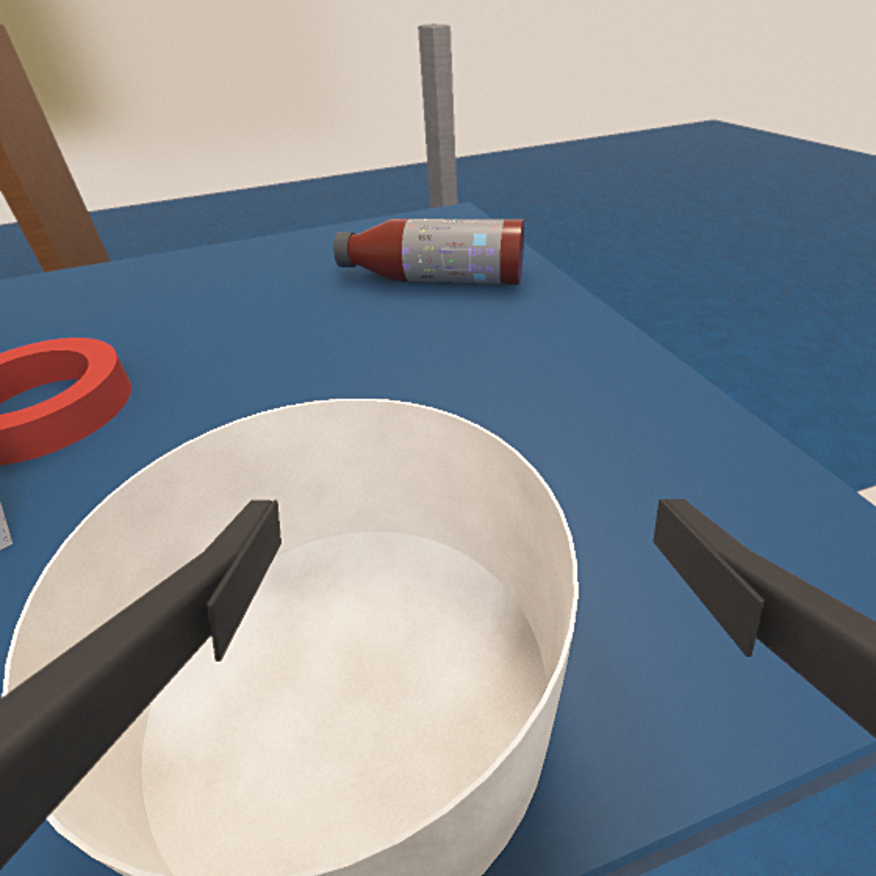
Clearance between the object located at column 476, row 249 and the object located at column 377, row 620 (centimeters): 26.6
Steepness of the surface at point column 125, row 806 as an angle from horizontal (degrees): 88
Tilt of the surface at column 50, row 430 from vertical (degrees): 0
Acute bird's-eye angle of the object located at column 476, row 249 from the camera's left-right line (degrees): 12
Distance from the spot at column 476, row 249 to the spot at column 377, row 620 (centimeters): 31.9
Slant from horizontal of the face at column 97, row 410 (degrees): 90
